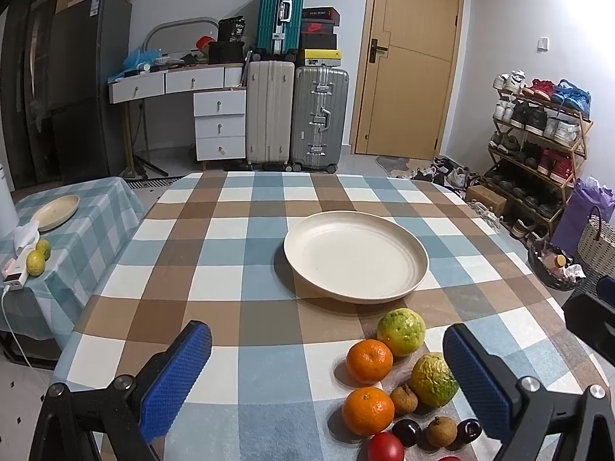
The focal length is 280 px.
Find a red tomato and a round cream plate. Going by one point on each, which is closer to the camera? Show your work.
Red tomato: at (385, 452), depth ~ 15.9 cm
Round cream plate: at (362, 258), depth ~ 39.1 cm
Compare the depths: 15.9 < 39.1
Closer to the camera: red tomato
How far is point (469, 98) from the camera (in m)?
2.022
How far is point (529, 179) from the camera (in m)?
1.416
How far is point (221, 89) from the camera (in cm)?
147.1
